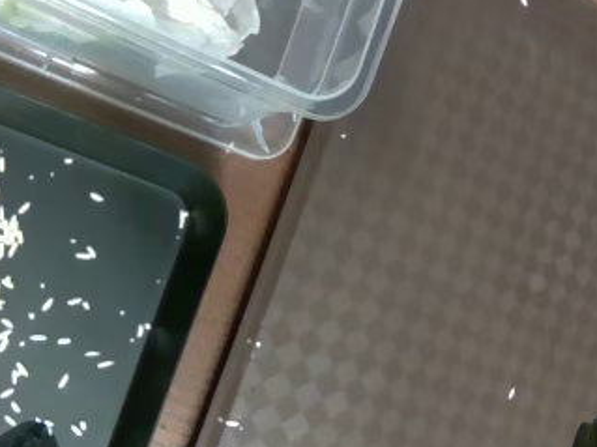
Operator: From where the camera sits, does point <513, 309> lie nearer than point <247, 32>? (Y/N)
Robot: N
Operator: Work out how far point <38, 137> is from the camera's viewpoint.
Robot: approximately 27.5 cm
Operator: I need to know which is nearer the camera, point <375, 161> or point <107, 333>.
Robot: point <107, 333>
Operator: Let me know the depth of point <304, 53>.
Robot: approximately 31.2 cm
Operator: How far away does point <476, 152> sit from the point where this was shot?
Robot: approximately 36.3 cm
